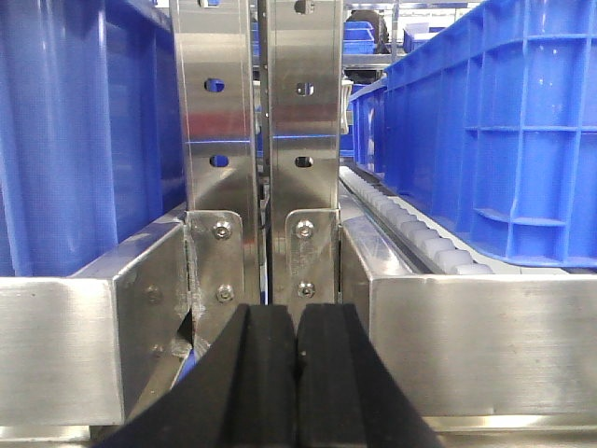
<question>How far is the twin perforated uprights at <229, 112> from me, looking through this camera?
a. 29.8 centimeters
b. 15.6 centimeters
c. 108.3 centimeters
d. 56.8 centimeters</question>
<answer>a.</answer>
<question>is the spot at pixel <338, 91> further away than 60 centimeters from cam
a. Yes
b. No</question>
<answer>b.</answer>
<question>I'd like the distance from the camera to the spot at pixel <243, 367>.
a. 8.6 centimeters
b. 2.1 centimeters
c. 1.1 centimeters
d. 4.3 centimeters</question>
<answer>a.</answer>
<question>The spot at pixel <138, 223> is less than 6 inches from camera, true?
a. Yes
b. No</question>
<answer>b.</answer>
